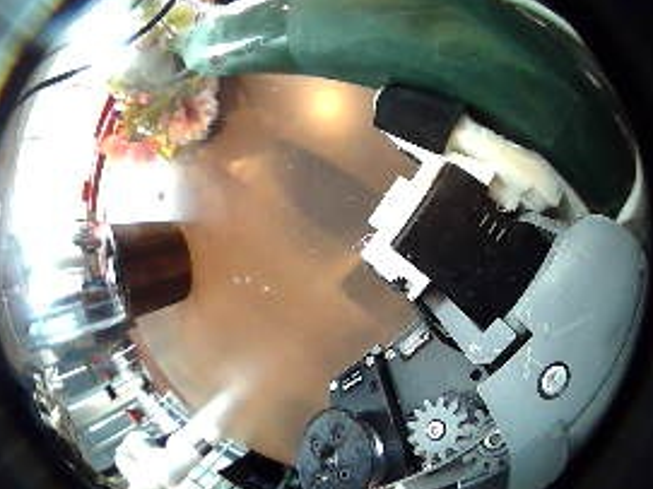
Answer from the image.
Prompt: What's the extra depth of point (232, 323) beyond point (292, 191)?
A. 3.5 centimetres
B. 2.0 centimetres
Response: A.

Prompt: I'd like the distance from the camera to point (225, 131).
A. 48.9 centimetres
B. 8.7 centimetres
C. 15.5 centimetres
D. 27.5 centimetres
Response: C.

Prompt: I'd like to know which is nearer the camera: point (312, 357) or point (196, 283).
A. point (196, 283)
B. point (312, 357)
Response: B.

